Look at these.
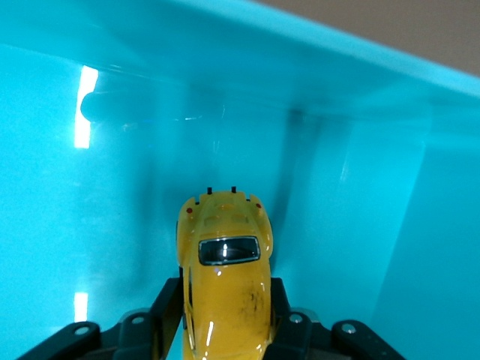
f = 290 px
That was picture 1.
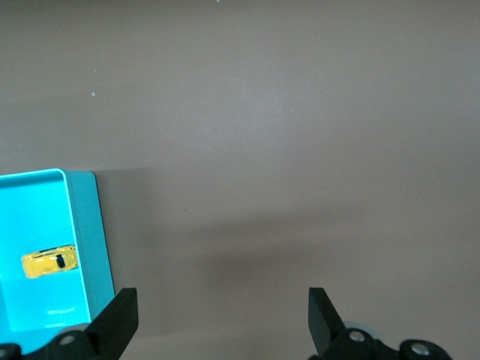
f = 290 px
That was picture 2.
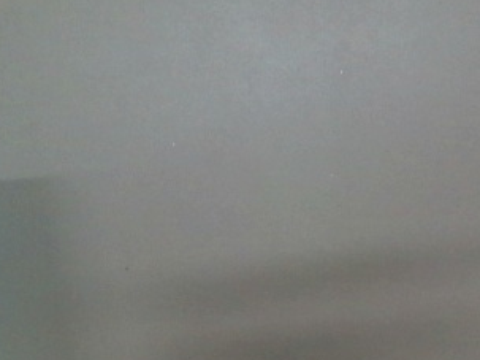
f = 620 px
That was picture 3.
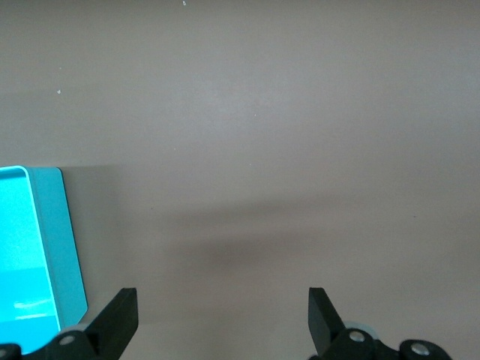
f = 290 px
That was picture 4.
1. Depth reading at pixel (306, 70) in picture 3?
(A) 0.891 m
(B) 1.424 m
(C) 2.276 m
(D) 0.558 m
(D)
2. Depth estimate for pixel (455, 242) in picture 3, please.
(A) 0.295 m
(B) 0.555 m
(B)
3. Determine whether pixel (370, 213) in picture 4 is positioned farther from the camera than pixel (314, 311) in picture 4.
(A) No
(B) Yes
(B)
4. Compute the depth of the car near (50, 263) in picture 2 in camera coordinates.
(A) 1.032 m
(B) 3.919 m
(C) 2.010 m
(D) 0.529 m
(D)
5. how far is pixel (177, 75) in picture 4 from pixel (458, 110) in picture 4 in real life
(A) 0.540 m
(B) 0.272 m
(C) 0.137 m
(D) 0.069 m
(A)
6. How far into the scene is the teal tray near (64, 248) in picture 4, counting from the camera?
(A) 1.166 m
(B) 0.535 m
(B)
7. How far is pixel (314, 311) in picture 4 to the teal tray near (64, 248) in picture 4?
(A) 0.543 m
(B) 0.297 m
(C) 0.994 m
(A)
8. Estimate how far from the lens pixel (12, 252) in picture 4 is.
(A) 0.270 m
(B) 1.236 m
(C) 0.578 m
(C)
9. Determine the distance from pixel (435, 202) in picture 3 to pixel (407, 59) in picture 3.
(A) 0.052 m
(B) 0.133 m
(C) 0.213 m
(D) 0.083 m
(B)
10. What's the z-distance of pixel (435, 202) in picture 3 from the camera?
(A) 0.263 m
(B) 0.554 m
(B)
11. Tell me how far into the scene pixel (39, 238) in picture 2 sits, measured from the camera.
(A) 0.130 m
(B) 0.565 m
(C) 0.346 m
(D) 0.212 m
(B)
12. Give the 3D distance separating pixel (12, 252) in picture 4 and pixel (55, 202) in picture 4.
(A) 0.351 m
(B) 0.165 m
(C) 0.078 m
(B)
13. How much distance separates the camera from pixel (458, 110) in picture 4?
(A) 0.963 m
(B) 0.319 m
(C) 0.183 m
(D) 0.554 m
(D)
